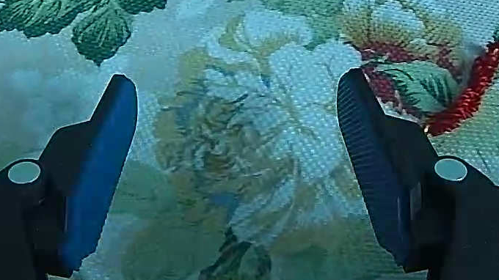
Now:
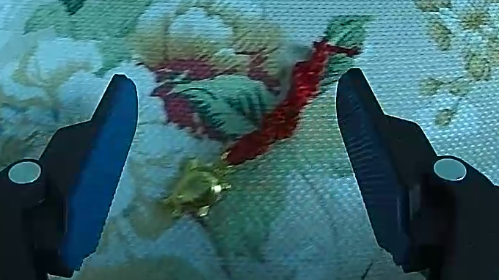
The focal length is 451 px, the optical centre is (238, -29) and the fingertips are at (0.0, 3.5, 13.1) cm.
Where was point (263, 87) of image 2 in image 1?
[449, 75]
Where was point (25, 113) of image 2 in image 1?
[233, 76]
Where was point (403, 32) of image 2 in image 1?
out of view
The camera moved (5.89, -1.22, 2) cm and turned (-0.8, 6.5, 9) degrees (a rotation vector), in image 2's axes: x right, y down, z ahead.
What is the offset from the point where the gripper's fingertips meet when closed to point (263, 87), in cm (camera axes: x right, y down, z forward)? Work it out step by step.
In image 1: (449, 75)
Lens distortion: too large to triangulate
Estimated depth: about 14.3 cm
Right of the camera = (x - centre x) * depth / focal length = (263 - 238) * 14.3 / 451 = 0.8 cm
Down from the camera = (y - centre y) * depth / focal length = (87 - (-29)) * 14.3 / 451 = 3.7 cm
From the fingertips = (right, down, depth) - fingertips = (0.8, 3.7, 14.3) - (0.0, 3.5, 13.1) = (0.8, 0.2, 1.2) cm
Is that point where the fingertips would close? maybe
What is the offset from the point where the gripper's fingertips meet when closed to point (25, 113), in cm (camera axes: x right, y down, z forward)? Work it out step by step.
In image 1: (233, 76)
Lens distortion: too large to triangulate
Estimated depth: about 13.6 cm
Right of the camera: about -7.3 cm
Down from the camera: about 4.8 cm
From the fingertips = (right, down, depth) - fingertips = (-7.3, 4.8, 13.6) - (0.0, 3.5, 13.1) = (-7.3, 1.3, 0.5) cm
Is that point where the fingertips would close? no
